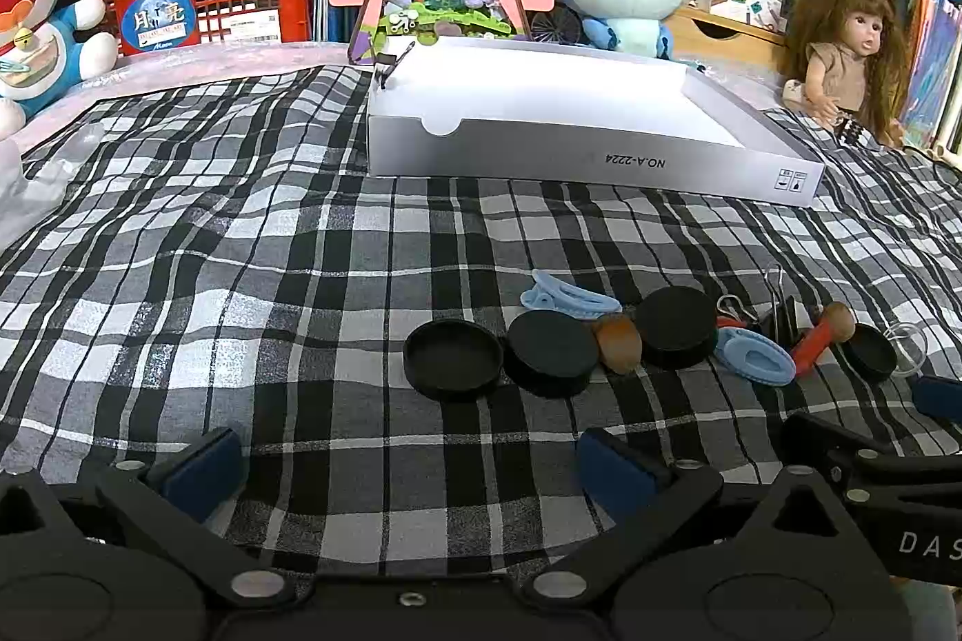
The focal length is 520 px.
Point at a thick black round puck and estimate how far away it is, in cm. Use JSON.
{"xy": [551, 357], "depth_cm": 16.6}
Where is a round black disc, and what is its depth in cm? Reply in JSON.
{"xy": [451, 357], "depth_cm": 17.2}
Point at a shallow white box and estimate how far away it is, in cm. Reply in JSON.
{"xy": [635, 136], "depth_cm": 24.9}
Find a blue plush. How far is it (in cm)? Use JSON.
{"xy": [7, 83], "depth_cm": 37.8}
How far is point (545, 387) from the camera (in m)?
0.163
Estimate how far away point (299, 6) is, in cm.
49.2
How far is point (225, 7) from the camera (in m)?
0.491
